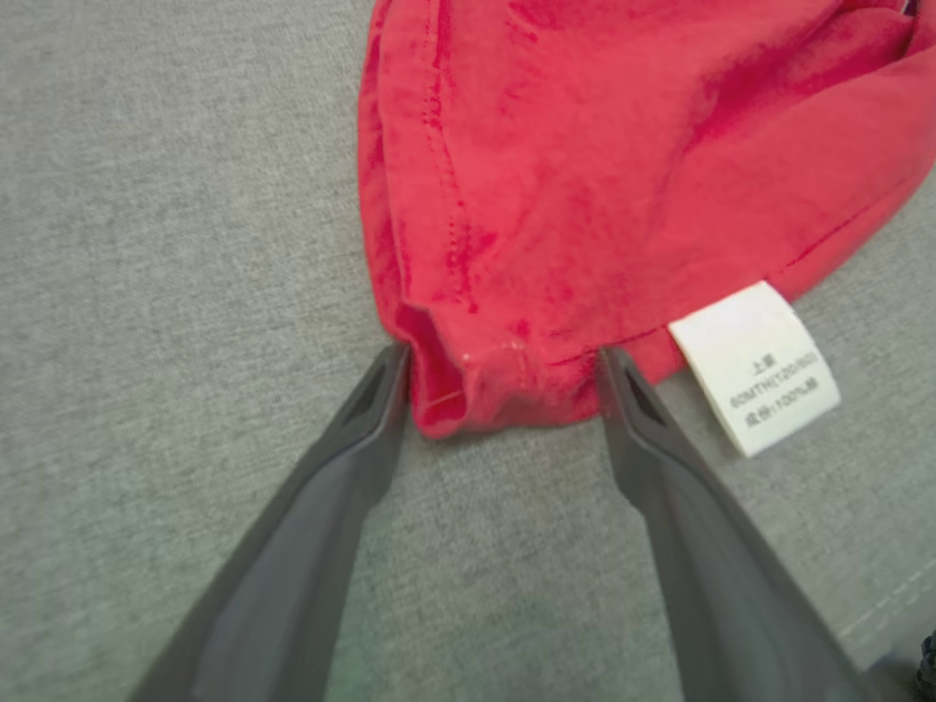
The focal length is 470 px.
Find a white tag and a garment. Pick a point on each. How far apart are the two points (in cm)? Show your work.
White tag: at (743, 339), depth ~ 9.9 cm
Garment: at (635, 154), depth ~ 11.2 cm
Difference across the image ~ 4.8 cm
Depth difference = 11.2 - 9.9 = 1.3 cm
Straight-line distance = sqrt(difference across the image**2 + depth difference**2) = sqrt(4.8**2 + 1.3**2) = 5.0 cm
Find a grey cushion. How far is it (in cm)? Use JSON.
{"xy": [123, 337], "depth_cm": 9.2}
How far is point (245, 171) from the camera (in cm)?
11.3
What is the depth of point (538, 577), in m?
0.090
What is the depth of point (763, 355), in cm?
9.8
